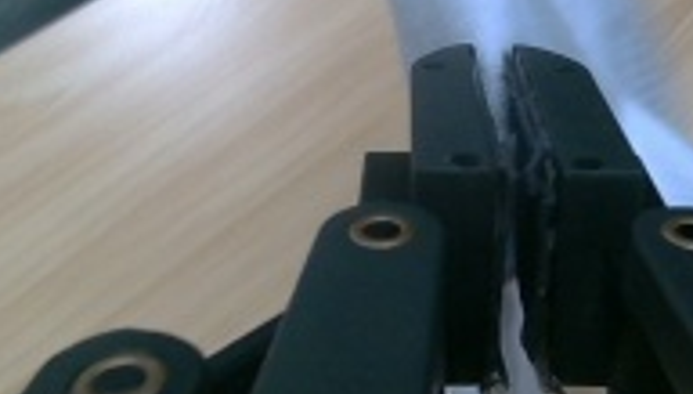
Depth of the spot at [395, 52] from the viewer? No need to be exact.
=> 0.37 metres
Depth of the spot at [66, 327] from the viewer? No need to be exact.
=> 0.32 metres
Depth of the spot at [398, 218] from the viewer? No need to be exact.
=> 0.08 metres
Depth of the spot at [604, 254] from the viewer? No need to be exact.
=> 0.08 metres
Depth of the spot at [582, 290] from the viewer? No need to be exact.
=> 0.08 metres
Depth of the spot at [81, 218] from the viewer? No need to be exact.
=> 0.35 metres
